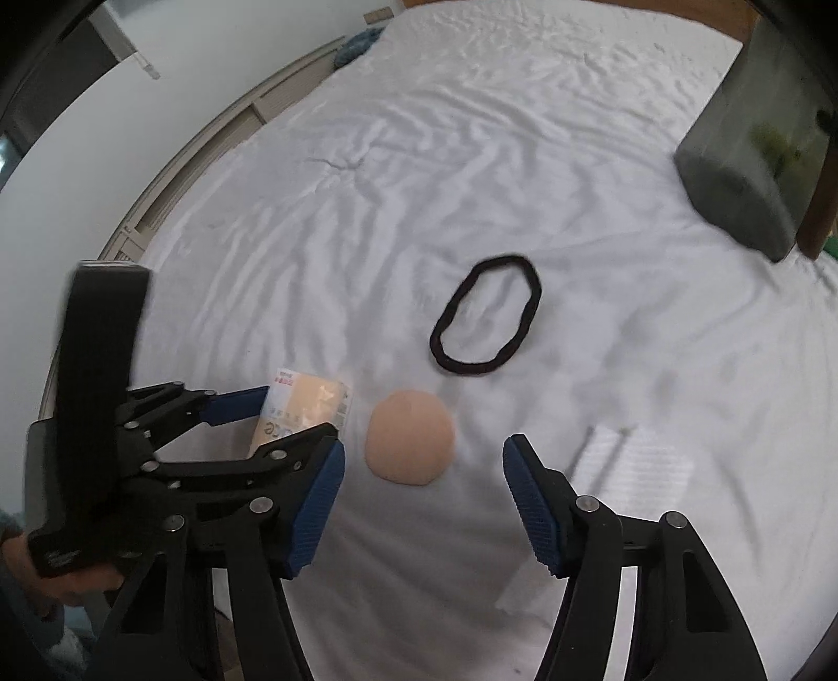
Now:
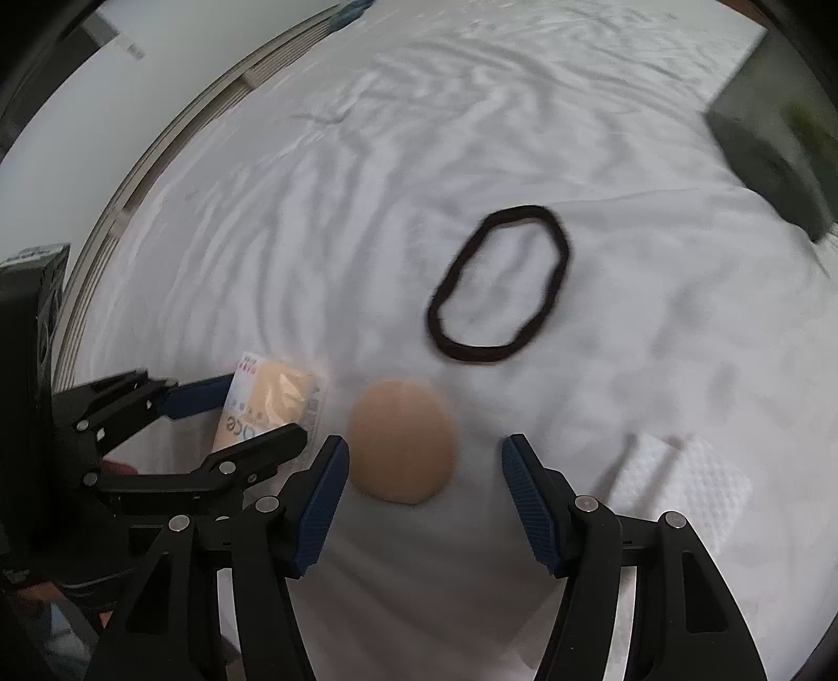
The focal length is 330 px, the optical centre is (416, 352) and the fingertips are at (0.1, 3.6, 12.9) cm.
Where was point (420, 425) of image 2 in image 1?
[426, 422]
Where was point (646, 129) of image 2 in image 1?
[614, 178]
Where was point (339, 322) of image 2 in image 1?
[359, 345]
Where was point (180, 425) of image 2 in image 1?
[217, 430]
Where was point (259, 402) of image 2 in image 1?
[296, 408]
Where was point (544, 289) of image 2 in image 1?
[519, 319]
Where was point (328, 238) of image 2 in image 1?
[348, 276]
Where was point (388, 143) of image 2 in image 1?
[397, 195]
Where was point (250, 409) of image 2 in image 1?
[287, 414]
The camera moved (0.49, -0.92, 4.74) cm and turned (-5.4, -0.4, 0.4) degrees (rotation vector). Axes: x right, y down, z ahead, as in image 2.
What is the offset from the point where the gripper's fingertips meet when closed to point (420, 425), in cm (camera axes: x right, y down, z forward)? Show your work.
In image 1: (426, 422)
Lens distortion: small
With the camera's turn undone = (426, 422) rotated by (5.4, 0.4, -0.4) degrees = (429, 390)
Disparity in y = 390 - 425 = -35 px
Pixels from centre = 390 - 352 = 38 px
Depth = (focal length * move down - pixels from centre * move ahead) / disparity = (330 * (-0.92) - 38 * 4.74) / (-35) = (-303.6 - 180.12) / (-35) = -483.72 / (-35) = 13.8 cm
Right of the camera = (x - centre x) * depth / focal length = (420 - 416) * 13.8 / 330 = 0.2 cm
Down from the camera = (y - centre y) * depth / focal length = (425 - 352) * 13.8 / 330 = 3.1 cm
Offset = (right, down, depth) - fingertips = (0.2, 3.1, 13.8) - (0.1, 3.6, 12.9) = (0.1, -0.5, 0.9) cm
Between the fingers? maybe
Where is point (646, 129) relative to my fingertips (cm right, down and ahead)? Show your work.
In image 1: (614, 178)
Lens distortion: too large to triangulate
Estimated depth ≈ 14.4 cm
Right of the camera ≈ 16.0 cm
Down from the camera ≈ -15.5 cm
Offset = (right, down, depth) - fingertips = (16.0, -15.5, 14.4) - (0.1, 3.6, 12.9) = (15.9, -19.1, 1.5) cm
Between the fingers? no
